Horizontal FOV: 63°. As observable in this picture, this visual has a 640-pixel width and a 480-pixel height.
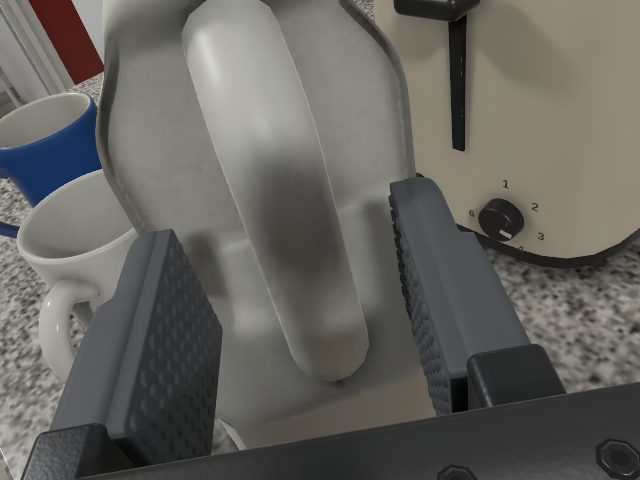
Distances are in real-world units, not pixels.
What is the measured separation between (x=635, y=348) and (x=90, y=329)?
258 millimetres

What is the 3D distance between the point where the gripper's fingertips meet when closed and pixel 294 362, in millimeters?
44

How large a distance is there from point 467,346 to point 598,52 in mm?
186

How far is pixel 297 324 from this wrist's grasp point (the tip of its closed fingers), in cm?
1.9

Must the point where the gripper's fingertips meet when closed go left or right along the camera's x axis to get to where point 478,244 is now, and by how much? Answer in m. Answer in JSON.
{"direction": "right", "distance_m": 0.035}

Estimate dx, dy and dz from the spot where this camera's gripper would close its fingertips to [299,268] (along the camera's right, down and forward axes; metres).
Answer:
(0.001, 0.001, -0.006)

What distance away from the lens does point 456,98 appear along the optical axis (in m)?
0.27

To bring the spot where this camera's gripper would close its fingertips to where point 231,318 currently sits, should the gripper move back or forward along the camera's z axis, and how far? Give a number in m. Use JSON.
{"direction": "forward", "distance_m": 0.038}

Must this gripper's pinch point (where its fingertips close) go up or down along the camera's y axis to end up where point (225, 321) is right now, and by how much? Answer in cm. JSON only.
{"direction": "down", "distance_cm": 2.1}

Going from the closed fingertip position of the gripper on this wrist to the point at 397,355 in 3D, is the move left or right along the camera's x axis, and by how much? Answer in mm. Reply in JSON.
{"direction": "right", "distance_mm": 30}

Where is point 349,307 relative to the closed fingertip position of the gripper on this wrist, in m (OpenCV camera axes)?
(0.014, 0.012, 0.010)

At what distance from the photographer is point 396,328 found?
0.16 meters

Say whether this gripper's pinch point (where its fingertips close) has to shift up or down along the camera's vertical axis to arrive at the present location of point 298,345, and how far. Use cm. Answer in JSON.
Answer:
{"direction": "down", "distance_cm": 2.4}

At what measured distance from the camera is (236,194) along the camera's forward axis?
11.5cm

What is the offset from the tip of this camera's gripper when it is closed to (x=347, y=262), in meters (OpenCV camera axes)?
(0.013, 0.000, 0.005)

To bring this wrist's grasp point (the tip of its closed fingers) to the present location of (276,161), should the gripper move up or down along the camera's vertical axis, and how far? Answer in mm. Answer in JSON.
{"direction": "up", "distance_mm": 22}

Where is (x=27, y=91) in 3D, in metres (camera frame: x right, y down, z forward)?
(-1.654, -0.840, 2.935)

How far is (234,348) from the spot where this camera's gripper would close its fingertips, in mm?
49

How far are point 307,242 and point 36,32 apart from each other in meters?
2.81

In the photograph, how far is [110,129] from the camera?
146 millimetres
